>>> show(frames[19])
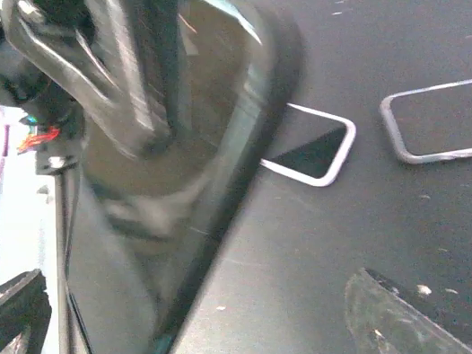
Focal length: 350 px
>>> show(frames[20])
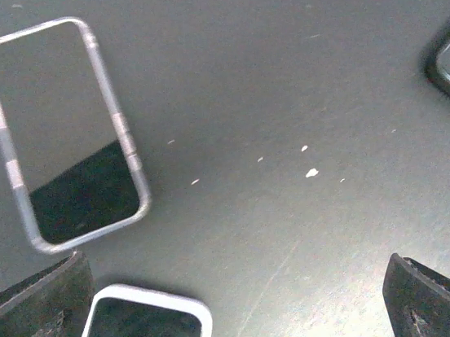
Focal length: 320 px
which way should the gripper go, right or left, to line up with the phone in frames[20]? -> left
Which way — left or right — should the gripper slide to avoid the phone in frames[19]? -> left
